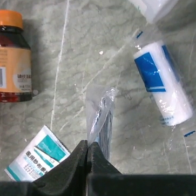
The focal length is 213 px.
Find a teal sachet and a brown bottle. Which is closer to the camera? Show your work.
Teal sachet: at (37, 154), depth ≈ 28.6 cm
Brown bottle: at (9, 59), depth ≈ 22.7 cm
Compare the depths: 22.7 < 28.6
Answer: brown bottle
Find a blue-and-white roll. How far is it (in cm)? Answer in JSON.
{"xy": [161, 81], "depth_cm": 19.7}
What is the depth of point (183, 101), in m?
0.20
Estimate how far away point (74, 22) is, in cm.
24.0
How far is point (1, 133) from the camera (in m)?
0.30
